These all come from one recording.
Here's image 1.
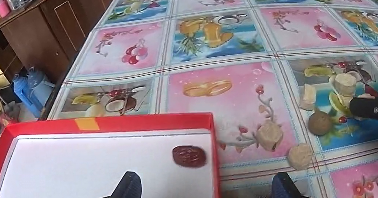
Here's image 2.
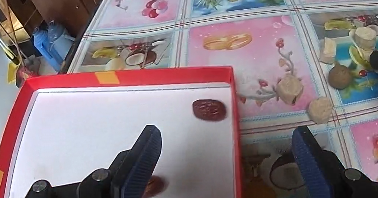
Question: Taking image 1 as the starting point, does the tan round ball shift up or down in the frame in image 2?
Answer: Up.

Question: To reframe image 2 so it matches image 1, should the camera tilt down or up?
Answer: Up.

